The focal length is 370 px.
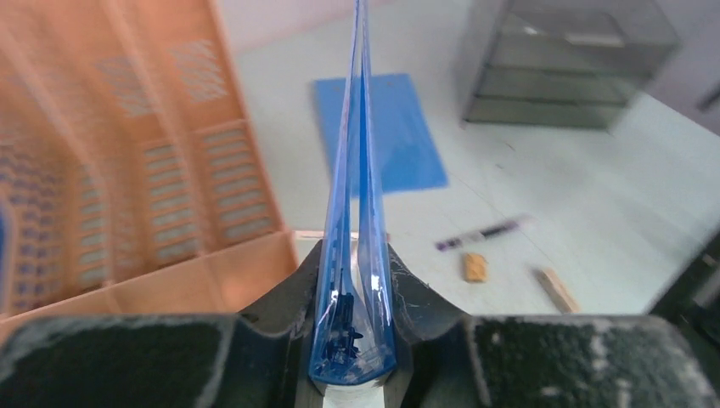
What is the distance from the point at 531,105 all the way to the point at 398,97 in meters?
0.203

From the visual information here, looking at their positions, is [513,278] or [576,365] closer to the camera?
[576,365]

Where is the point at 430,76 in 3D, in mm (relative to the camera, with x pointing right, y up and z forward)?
(121, 229, 646)

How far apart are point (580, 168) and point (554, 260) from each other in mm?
176

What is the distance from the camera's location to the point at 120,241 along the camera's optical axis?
1.241 feet

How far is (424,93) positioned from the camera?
0.618m

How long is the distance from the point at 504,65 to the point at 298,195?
0.328m

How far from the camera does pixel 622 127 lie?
23.68 inches

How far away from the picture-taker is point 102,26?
38.1 centimetres

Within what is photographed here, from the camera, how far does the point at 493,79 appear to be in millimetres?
507

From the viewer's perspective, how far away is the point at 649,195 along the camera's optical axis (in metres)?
0.526

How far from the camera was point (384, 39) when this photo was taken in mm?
699

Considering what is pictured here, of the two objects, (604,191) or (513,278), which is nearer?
(513,278)

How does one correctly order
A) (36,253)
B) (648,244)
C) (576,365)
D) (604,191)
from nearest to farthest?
(576,365), (36,253), (648,244), (604,191)

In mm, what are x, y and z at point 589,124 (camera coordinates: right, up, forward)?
(367, 130, 583)

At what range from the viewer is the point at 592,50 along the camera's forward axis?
18.40 inches

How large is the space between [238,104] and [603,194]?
21.15 inches
